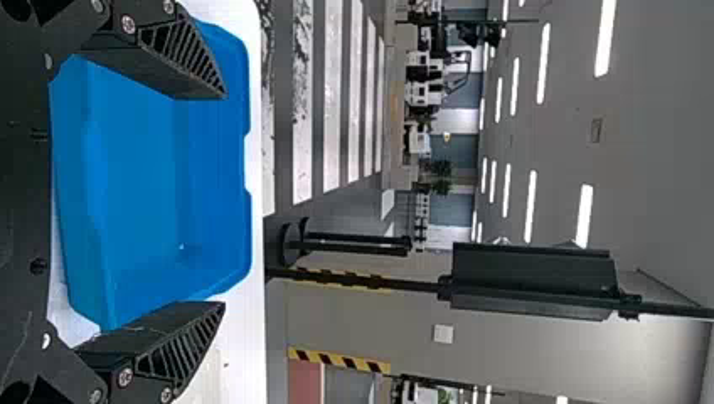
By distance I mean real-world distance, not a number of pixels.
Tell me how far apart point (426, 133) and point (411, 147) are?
0.559 m

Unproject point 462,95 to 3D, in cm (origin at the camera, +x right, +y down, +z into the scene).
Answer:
(264.4, -267.0, 918.0)

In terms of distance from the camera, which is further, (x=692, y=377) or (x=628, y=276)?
(x=628, y=276)

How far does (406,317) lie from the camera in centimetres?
254.4

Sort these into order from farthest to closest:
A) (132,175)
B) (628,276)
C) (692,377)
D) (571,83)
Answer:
(571,83), (628,276), (692,377), (132,175)

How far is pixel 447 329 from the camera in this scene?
8.157 feet

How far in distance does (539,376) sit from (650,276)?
1.283 meters

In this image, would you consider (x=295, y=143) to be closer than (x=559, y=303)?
No

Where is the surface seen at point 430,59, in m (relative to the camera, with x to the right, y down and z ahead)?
(1.717, -3.330, 8.573)

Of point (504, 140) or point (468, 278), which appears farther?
point (504, 140)

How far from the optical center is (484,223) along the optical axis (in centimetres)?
871.5

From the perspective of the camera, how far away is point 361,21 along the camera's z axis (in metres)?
4.471

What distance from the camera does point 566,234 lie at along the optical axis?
4514mm

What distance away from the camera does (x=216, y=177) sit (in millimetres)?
496

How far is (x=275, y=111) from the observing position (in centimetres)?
240.7

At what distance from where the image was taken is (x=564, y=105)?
4.770m

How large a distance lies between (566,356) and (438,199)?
24.091 ft

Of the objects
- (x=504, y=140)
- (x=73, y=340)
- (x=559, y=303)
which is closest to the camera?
(x=73, y=340)

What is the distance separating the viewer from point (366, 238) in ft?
9.328

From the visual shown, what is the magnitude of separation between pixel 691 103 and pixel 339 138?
2.841 m

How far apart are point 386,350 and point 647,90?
9.757 feet

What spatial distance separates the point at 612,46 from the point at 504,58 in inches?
173.91

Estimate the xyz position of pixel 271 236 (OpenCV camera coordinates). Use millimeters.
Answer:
(-578, 243, 2469)
